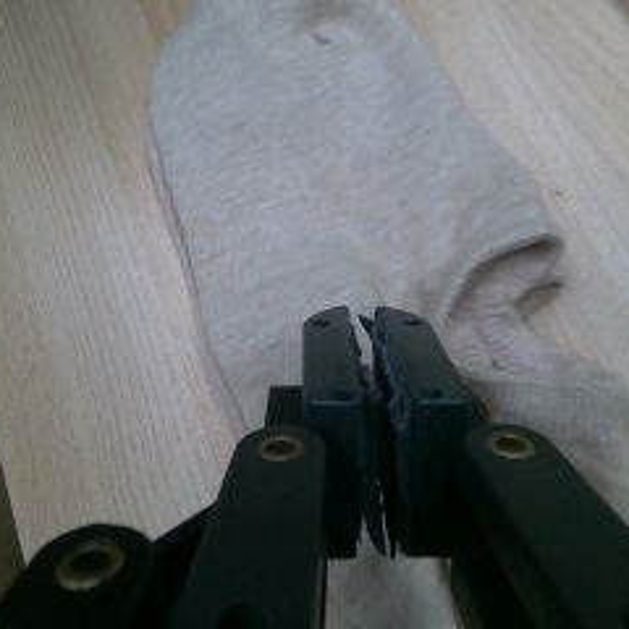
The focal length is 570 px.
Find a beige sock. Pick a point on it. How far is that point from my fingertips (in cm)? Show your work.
Where the fingertips would meet: at (358, 358), depth ≈ 11.2 cm
Beige sock: at (349, 200), depth ≈ 14.9 cm
Ahead = object depth − fingertip depth = 14.9 − 11.2 = 3.7 cm
Right of the fingertips ≈ 0.1 cm
Down from the fingertips ≈ -3.9 cm
Distance = √(ahead² + right² + down²) = √(3.7² + 0.1² + (-3.9)²) = 5.4 cm
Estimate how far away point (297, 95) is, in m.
0.162
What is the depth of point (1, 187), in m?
0.173
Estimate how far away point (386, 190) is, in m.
0.148
